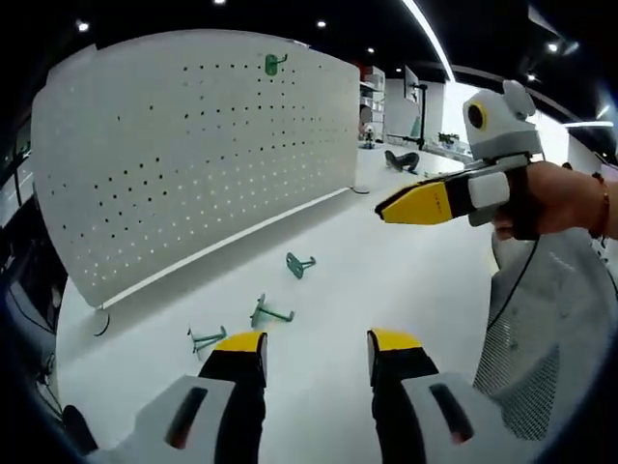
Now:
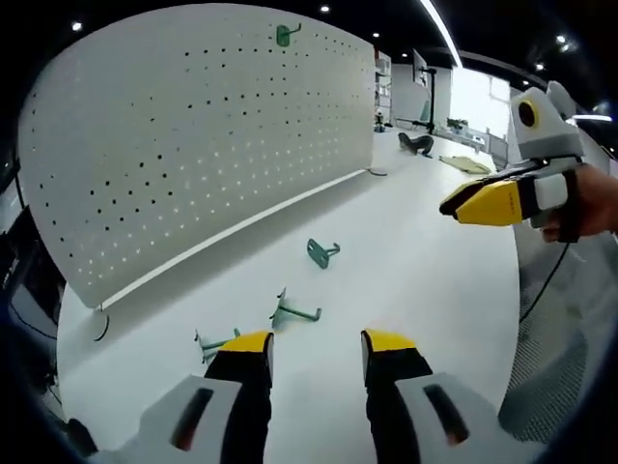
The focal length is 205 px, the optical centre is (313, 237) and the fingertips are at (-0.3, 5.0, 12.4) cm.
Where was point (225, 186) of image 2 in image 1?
[217, 204]
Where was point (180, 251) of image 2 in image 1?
[176, 260]
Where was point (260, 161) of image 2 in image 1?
[247, 184]
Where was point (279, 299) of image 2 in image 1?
[258, 302]
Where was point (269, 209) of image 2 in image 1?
[256, 225]
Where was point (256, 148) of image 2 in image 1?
[244, 172]
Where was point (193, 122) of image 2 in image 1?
[189, 145]
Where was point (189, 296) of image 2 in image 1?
[183, 299]
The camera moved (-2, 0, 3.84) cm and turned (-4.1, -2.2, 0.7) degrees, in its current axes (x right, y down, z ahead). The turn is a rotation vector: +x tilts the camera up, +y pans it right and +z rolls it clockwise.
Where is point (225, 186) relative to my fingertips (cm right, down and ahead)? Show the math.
Match in image 1: (217, 204)
Lens distortion: small
With the camera's turn undone = (217, 204) rotated by (4.1, 2.2, -0.7) degrees = (225, 191)
Disparity in y = 191 − 186 = 5 px, too small to triangulate
Estimated depth ≈ 27.2 cm
Right of the camera ≈ -12.9 cm
Down from the camera ≈ -7.4 cm
Offset = (right, down, depth) − fingertips = (-12.9, -7.4, 27.2) − (-0.3, 5.0, 12.4) = (-12.6, -12.4, 14.8) cm
Would closing now pinch that exact spot? no
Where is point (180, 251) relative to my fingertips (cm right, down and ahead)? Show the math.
Match in image 1: (176, 260)
Lens distortion: too large to triangulate
Estimated depth ≈ 25.5 cm
Right of the camera ≈ -19.8 cm
Down from the camera ≈ 2.2 cm
Offset = (right, down, depth) − fingertips = (-19.8, 2.2, 25.5) − (-0.3, 5.0, 12.4) = (-19.5, -2.8, 13.1) cm
Would closing now pinch that exact spot? no
